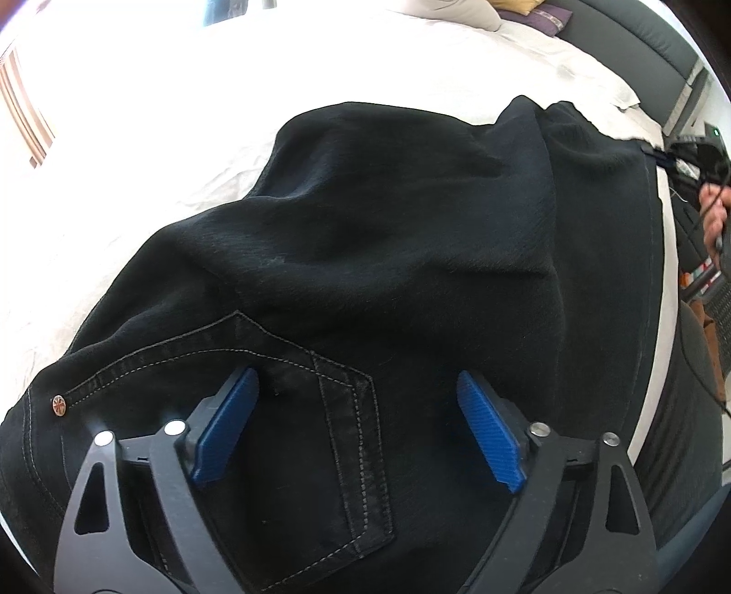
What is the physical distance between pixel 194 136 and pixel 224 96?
77 millimetres

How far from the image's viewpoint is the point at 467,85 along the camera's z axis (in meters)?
0.313

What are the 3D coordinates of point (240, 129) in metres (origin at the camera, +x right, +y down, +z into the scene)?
(-0.118, -0.165, 0.225)

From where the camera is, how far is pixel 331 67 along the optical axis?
28.8 cm

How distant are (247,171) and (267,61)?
26.6cm

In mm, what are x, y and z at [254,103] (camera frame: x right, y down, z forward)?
(-117, -215, 244)

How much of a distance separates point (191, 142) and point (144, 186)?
0.065 m

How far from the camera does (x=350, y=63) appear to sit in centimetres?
30.0

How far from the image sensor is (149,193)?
19.4 cm

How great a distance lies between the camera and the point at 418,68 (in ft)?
1.048

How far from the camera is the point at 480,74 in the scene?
1.153 ft

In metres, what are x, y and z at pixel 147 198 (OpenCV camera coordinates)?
(-0.192, -0.089, 0.192)

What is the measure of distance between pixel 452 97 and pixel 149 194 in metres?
0.365

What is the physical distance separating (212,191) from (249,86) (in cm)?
18.0

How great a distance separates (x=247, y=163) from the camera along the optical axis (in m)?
0.211

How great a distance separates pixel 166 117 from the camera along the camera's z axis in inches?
8.97

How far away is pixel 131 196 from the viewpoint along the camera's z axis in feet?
0.632
